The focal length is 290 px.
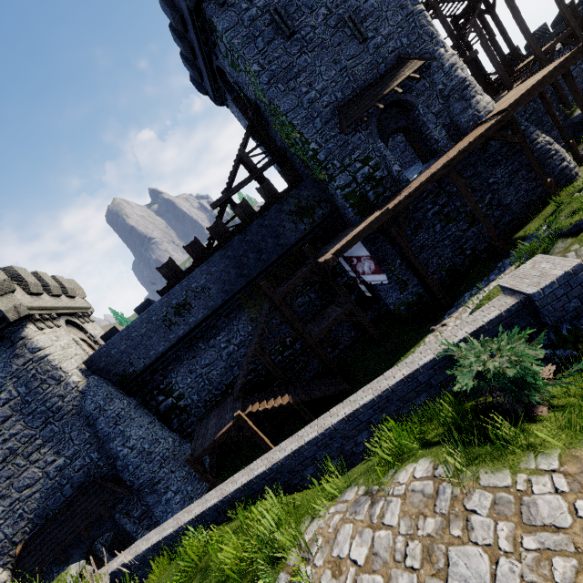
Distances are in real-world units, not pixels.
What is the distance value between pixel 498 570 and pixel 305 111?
59.9 ft

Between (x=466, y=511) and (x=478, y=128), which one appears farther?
(x=478, y=128)

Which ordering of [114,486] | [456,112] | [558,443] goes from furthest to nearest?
[456,112] → [114,486] → [558,443]

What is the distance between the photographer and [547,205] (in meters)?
16.2

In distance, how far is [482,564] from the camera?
288cm

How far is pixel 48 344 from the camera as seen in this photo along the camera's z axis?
15.4 meters

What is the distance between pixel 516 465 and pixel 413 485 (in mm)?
1304

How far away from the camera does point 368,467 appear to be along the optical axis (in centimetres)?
522

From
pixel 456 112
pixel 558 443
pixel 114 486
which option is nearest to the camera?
pixel 558 443

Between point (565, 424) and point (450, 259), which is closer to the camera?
point (565, 424)

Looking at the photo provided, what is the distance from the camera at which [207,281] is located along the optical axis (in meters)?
17.8

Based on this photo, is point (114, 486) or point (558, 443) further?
point (114, 486)

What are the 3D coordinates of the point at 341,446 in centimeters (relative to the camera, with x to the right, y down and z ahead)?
(110, 343, 643)

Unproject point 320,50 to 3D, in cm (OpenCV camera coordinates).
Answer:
(155, -1297, 1570)

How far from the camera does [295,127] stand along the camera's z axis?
16.1 m

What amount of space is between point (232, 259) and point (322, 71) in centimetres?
1147

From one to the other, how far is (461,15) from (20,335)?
116 ft

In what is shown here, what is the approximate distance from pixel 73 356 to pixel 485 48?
32.4 meters

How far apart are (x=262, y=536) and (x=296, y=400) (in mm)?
10076

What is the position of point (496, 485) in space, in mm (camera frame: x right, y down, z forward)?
(2339, 2224, 3334)

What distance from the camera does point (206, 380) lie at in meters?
18.7

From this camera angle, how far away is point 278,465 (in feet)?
21.6

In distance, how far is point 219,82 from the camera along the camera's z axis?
21516 mm
